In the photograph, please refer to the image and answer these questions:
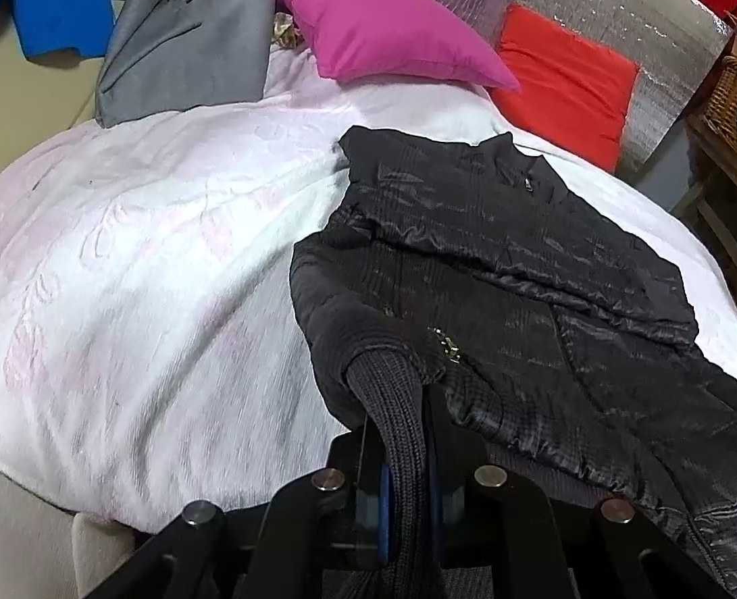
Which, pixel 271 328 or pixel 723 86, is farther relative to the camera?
pixel 723 86

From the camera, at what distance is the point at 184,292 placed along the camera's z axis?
0.345m

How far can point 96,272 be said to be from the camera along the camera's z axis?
0.326m

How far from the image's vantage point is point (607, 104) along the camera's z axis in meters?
0.919

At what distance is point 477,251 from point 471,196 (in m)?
0.090

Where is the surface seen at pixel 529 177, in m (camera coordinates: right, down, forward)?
(0.241, -0.184, 0.579)

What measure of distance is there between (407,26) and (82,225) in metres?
0.548

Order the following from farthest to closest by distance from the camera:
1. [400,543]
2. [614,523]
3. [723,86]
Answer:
[723,86] → [400,543] → [614,523]

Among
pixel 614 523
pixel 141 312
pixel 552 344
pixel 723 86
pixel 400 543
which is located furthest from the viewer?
pixel 723 86

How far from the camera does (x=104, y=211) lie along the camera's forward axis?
1.224 feet

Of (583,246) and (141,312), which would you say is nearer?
(141,312)

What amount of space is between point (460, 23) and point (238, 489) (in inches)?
31.53

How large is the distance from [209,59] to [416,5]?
1.190ft

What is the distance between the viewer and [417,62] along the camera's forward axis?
0.604 meters

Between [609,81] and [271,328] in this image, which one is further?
[609,81]

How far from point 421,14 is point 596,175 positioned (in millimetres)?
548

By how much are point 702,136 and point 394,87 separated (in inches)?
38.76

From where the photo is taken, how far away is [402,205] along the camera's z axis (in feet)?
1.370

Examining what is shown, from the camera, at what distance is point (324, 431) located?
12.00 inches

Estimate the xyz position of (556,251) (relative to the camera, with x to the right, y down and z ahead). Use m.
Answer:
(0.221, -0.056, 0.454)

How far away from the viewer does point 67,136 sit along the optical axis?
42.6cm

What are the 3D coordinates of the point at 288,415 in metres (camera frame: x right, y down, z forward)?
(-0.061, 0.088, 0.304)

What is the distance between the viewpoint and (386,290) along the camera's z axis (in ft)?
1.238
